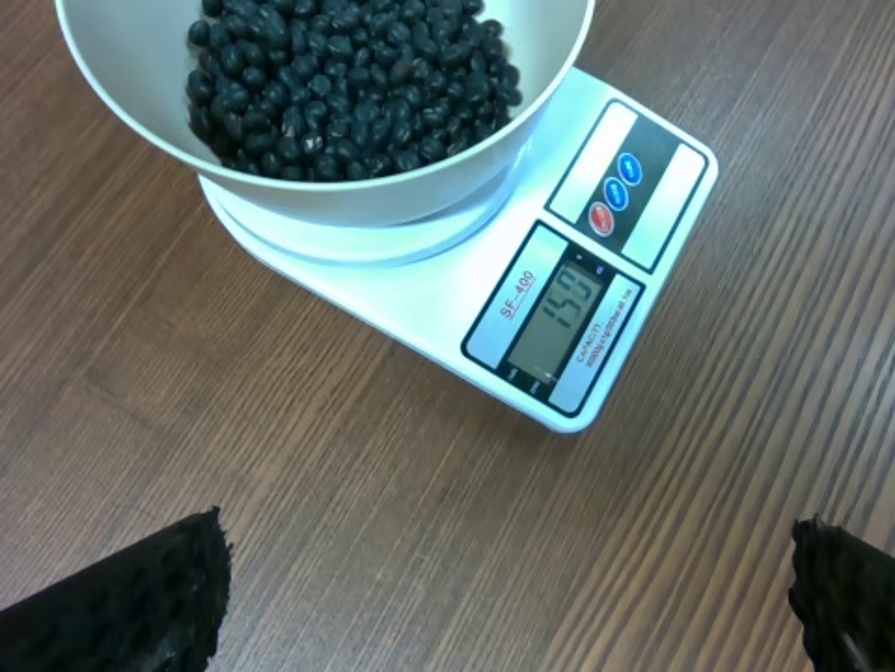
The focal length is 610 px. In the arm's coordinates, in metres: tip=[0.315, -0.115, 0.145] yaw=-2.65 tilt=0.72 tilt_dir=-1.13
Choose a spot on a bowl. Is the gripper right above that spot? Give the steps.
Bowl: pixel (125, 36)
Going straight down, the gripper lands at: (502, 519)
Offset right in the picture ≈ -0.128 m
Offset up in the picture ≈ 0.153 m
Picture right, in the arm's axes = (cos(yaw), sin(yaw)) = (cos(-2.65), sin(-2.65)) = (-0.882, -0.472)
Picture up, in the arm's axes = (-sin(yaw), cos(yaw)) = (0.472, -0.882)
Move = offset right × picture right + offset up × picture up = -0.128 × (-0.882, -0.472) + 0.153 × (0.472, -0.882) = (0.185, -0.075) m
Target = tip + move = (0.315, -0.115) + (0.185, -0.075) = (0.500, -0.190) m
Length of the move = √(0.185² + (-0.075)²) = 0.200 m
Lined up (within 0.02 m)? 0.200 ≥ 0.02, so no
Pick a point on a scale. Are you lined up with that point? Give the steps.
Scale: pixel (511, 282)
Going straight down, the gripper lands at: (502, 519)
Offset right in the picture ≈ 0.002 m
Offset up in the picture ≈ 0.097 m
Picture right, in the arm's axes = (cos(yaw), sin(yaw)) = (cos(-2.65), sin(-2.65)) = (-0.882, -0.472)
Picture up, in the arm's axes = (-sin(yaw), cos(yaw)) = (0.472, -0.882)
Move = offset right × picture right + offset up × picture up = 0.002 × (-0.882, -0.472) + 0.097 × (0.472, -0.882) = (0.044, -0.086) m
Target = tip + move = (0.315, -0.115) + (0.044, -0.086) = (0.359, -0.201) m
Length of the move = √(0.044² + (-0.086)²) = 0.097 m
Lined up (within 0.02 m)? 0.097 ≥ 0.02, so no
